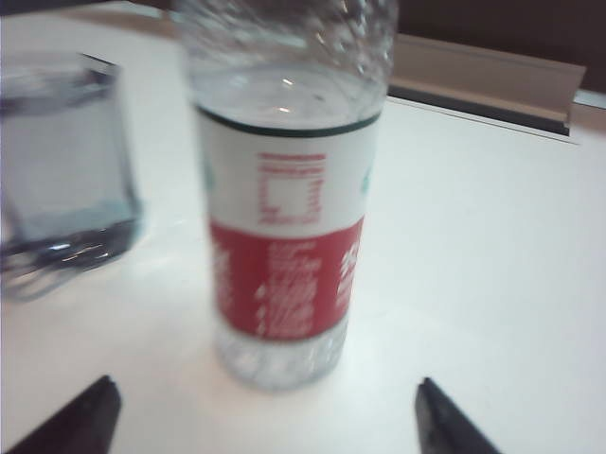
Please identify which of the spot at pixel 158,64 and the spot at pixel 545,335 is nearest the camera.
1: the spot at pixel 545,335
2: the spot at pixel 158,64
1
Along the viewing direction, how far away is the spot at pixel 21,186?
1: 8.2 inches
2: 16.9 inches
1
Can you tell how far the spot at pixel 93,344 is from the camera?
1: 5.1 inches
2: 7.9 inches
2
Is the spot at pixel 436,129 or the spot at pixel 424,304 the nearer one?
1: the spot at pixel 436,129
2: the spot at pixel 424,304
2
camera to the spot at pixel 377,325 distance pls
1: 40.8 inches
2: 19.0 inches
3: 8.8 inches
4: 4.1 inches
3
